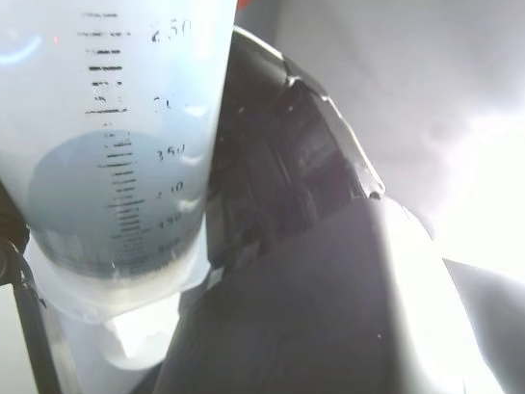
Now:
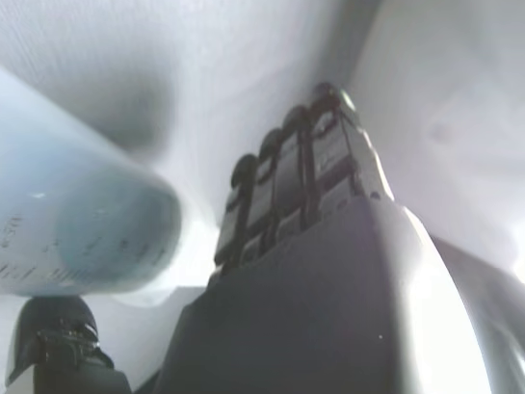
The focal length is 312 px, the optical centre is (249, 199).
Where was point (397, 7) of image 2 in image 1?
[286, 17]
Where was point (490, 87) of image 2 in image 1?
[369, 77]
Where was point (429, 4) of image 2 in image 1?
[309, 13]
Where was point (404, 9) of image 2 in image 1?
[291, 19]
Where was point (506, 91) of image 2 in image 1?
[381, 79]
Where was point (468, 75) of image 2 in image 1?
[351, 69]
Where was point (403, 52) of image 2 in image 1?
[298, 55]
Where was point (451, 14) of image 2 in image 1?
[327, 20]
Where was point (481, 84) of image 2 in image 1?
[361, 75]
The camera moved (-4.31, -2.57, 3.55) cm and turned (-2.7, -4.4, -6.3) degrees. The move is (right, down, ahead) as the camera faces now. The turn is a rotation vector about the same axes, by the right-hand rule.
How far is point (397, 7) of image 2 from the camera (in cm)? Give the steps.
Same point in image 1: (286, 17)
Lens distortion: small
Without the rotation = (286, 17) rotated by (2.7, 4.4, 6.3) degrees = (334, 1)
Parallax in x = 334 - 397 = -63 px
Pixels from centre = 334 - 249 = 85 px
Depth = (focal length × move right - pixels from centre × move ahead) / parallax = (312 × (-4.31) - 85 × 3.55) / (-63) = (-1344.72 - 301.75) / (-63) = -1646.47 / (-63) = 26.1 cm
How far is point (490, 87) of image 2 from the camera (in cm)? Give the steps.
Same point in image 1: (369, 77)
Lens distortion: small
Without the rotation = (369, 77) rotated by (2.7, 4.4, 6.3) degrees = (414, 71)
Parallax in x = 414 - 490 = -76 px
Pixels from centre = 414 - 249 = 165 px
Depth = (focal length × move right - pixels from centre × move ahead) / parallax = (312 × (-4.31) - 165 × 3.55) / (-76) = (-1344.72 - 585.75) / (-76) = -1930.47 / (-76) = 25.4 cm
